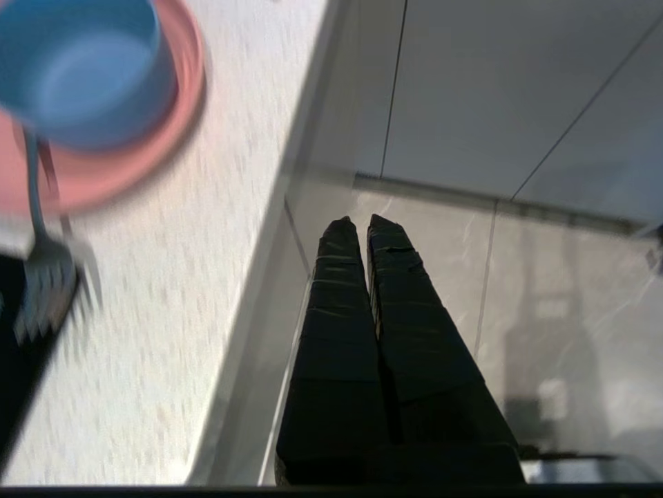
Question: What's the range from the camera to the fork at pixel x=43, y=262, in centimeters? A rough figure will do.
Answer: 26 cm

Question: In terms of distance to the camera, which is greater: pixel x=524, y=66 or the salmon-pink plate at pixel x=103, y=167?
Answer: pixel x=524, y=66

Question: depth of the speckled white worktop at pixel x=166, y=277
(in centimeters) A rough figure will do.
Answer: 26 cm

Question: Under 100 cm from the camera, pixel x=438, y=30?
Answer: yes

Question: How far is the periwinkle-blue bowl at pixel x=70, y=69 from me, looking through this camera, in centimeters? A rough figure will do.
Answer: 30 cm

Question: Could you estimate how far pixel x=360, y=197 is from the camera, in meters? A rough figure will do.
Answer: 1.19 m

